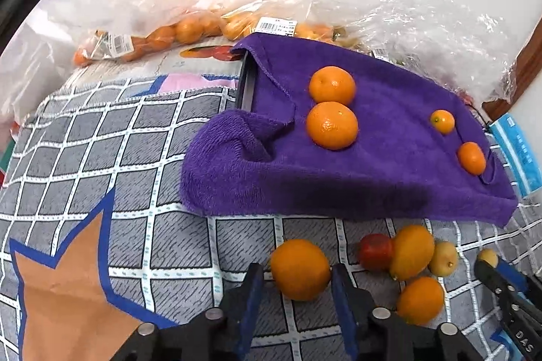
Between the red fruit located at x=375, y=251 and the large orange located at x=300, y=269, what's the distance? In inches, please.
2.0 inches
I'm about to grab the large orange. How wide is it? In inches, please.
1.2 inches
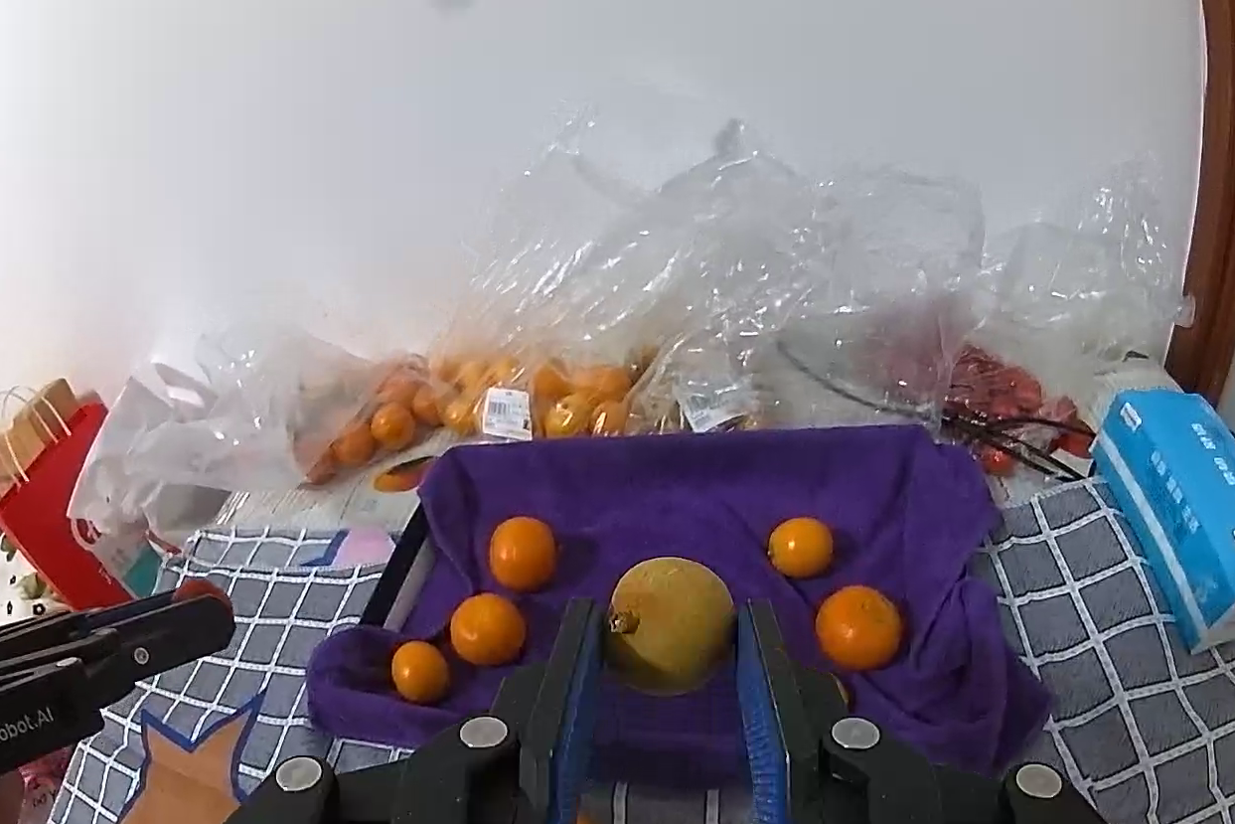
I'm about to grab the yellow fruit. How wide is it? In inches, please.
1.0 inches
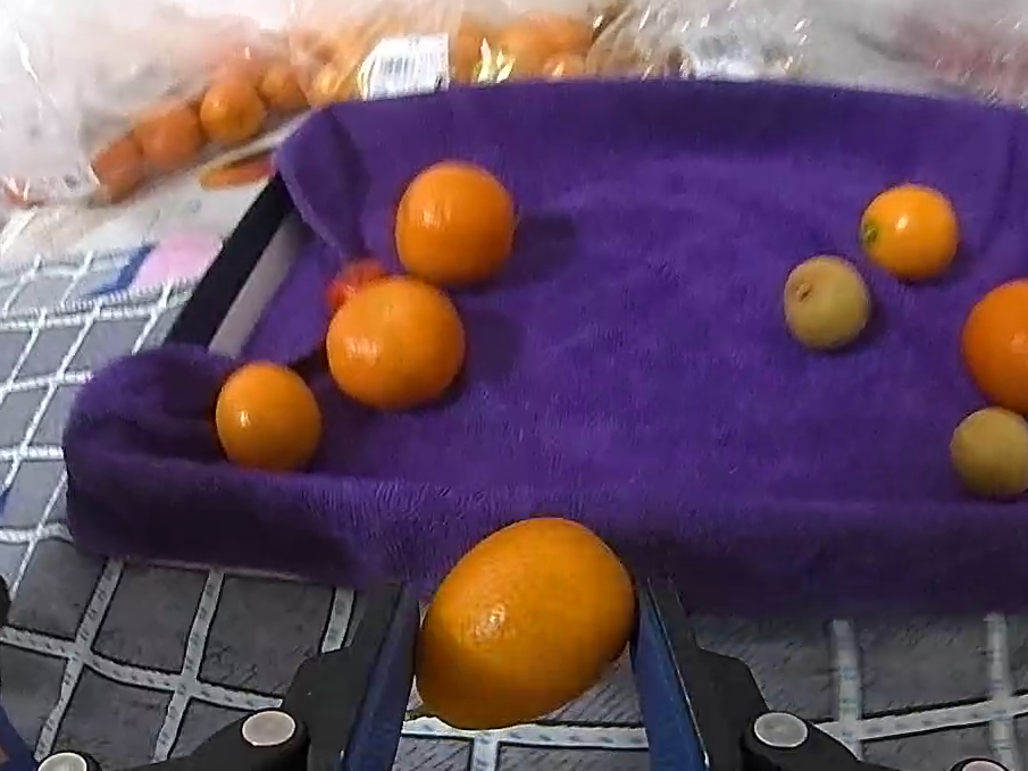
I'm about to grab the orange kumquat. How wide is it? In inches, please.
1.5 inches
